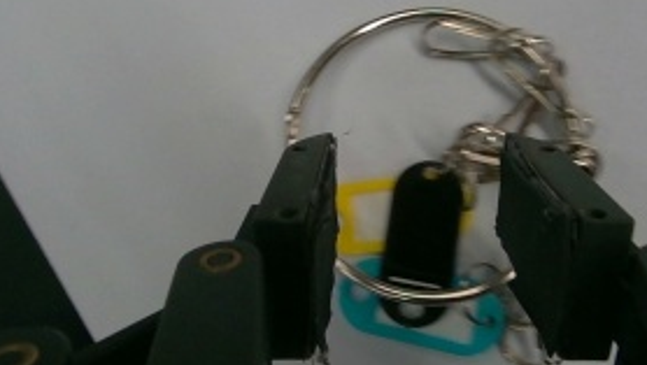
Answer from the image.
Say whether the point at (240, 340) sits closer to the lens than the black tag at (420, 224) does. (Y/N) Y
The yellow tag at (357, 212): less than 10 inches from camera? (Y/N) Y
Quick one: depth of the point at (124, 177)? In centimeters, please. Approximately 18 centimeters
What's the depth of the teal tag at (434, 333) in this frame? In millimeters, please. Approximately 149 millimeters
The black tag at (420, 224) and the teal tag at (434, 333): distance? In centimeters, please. Approximately 3 centimeters
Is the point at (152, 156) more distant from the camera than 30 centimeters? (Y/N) N
